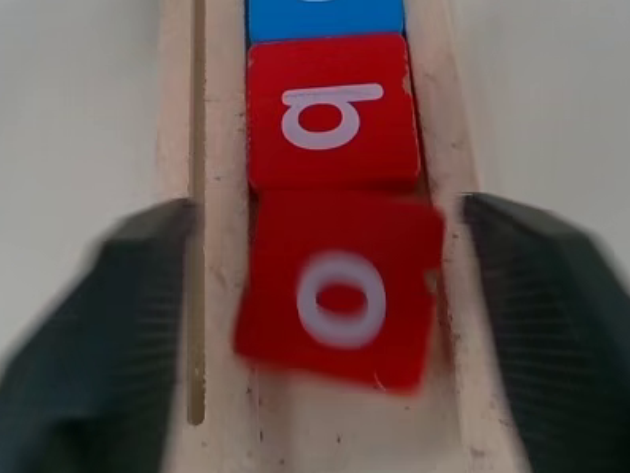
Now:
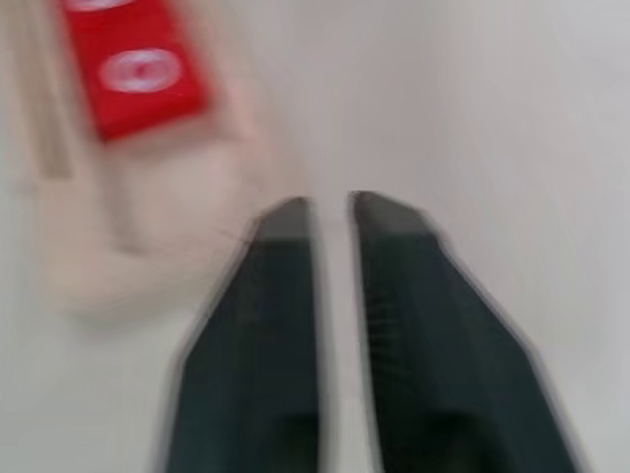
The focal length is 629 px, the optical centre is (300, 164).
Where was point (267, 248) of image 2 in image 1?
on the gripper
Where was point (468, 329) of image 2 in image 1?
on the gripper
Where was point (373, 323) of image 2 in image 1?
on the gripper
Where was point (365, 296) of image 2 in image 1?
on the gripper
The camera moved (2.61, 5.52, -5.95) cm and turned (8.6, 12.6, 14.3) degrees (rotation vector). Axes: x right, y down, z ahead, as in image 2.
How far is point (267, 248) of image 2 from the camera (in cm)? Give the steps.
In image 1: it moves with the camera, so can't triangulate
Estimated depth ~ 7.8 cm
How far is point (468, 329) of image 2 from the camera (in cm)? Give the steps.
In image 1: it moves with the camera, so can't triangulate
Estimated depth ~ 6.7 cm
